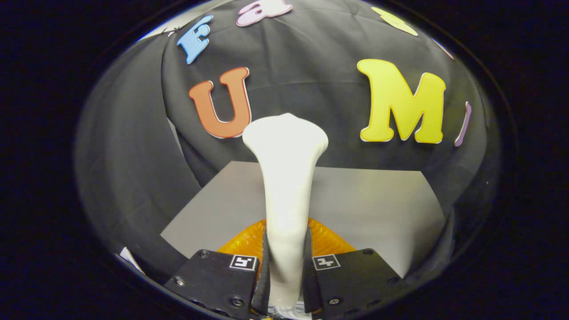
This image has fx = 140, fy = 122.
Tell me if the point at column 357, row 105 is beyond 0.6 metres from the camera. No.
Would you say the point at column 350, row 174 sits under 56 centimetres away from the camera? Yes.
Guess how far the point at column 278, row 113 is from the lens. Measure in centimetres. 41.9 centimetres.
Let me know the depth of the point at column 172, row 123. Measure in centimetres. 46.7 centimetres.
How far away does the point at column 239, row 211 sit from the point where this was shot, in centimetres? 22.2 centimetres.
